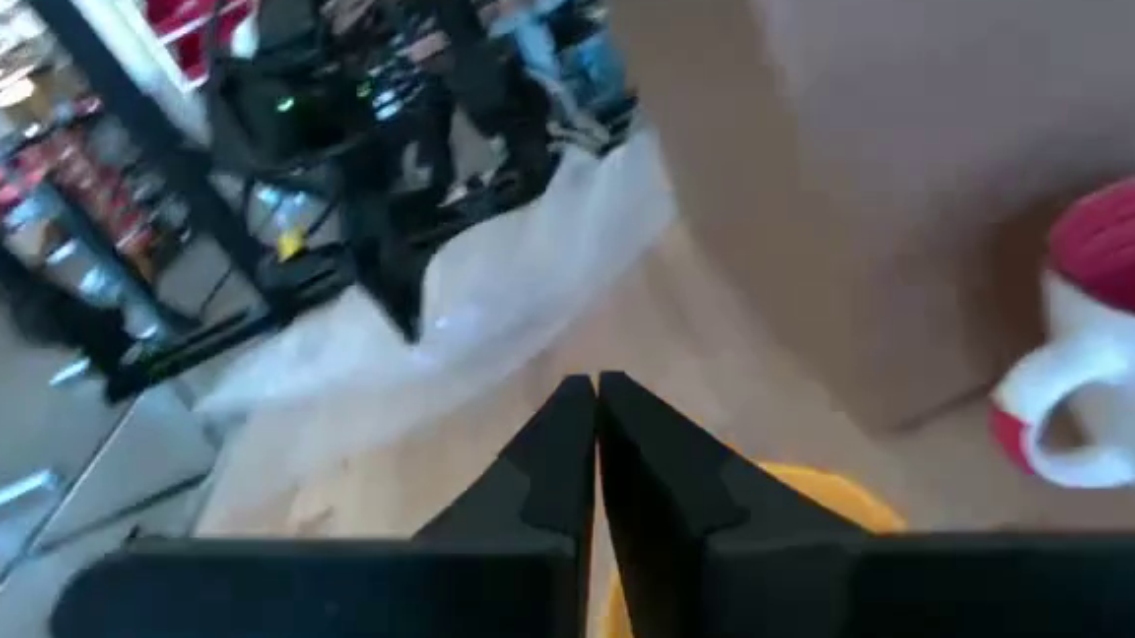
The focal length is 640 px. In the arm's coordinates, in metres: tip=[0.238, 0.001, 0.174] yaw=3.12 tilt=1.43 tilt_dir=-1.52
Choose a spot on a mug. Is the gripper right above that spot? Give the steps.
Mug: at (1104, 365)
Going straight down, the gripper lands: below the image
Offset right in the image ≈ 0.125 m
Offset up in the image ≈ 0.071 m
Image right, in the arm's axes = (cos(yaw), sin(yaw)) = (cos(3.12), sin(3.12)) = (-1.000, 0.022)
Image up, in the arm's axes = (-sin(yaw), cos(yaw)) = (-0.022, -1.000)
Move = offset right × image right + offset up × image up = 0.125 × (-1.000, 0.022) + 0.071 × (-0.022, -1.000) = (-0.127, -0.068) m
Goal = tip + move = (0.238, 0.001) + (-0.127, -0.068) = (0.111, -0.067) m
Length of the move = √((-0.127)² + (-0.068)²) = 0.144 m
Lined up (within 0.02 m)? 0.144 ≥ 0.02, so no
